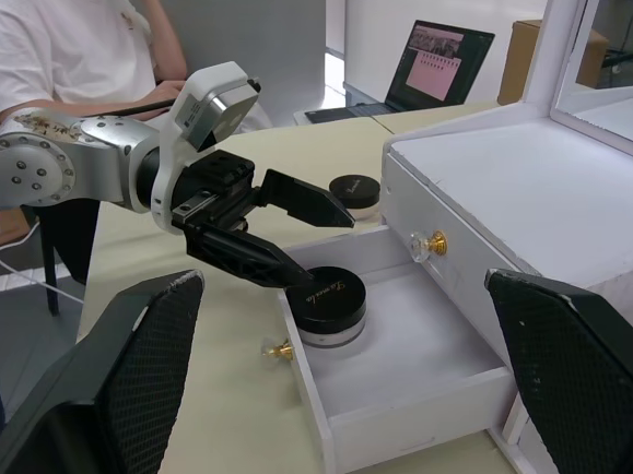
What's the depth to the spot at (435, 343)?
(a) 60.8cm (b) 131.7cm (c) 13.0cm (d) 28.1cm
(d)
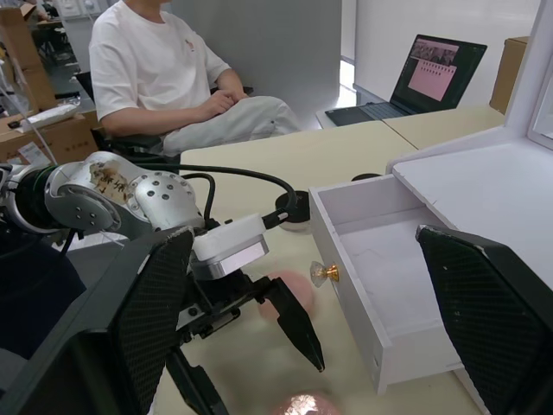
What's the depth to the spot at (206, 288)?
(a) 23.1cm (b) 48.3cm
(a)
